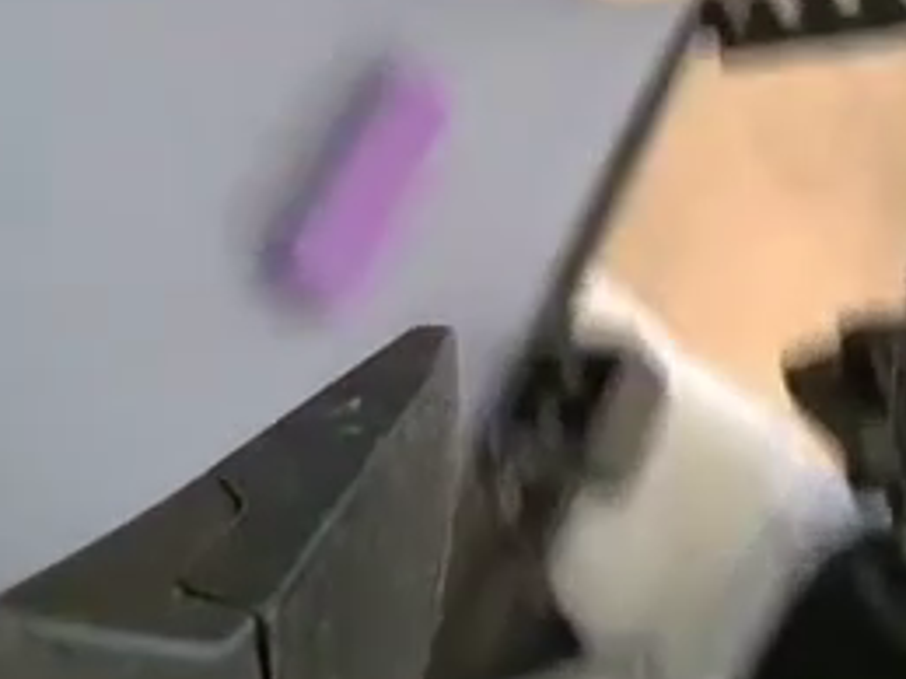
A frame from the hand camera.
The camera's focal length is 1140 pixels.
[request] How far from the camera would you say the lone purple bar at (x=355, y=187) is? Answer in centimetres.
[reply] About 32.5 centimetres.
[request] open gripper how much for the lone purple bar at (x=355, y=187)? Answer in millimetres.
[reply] About 25 millimetres.
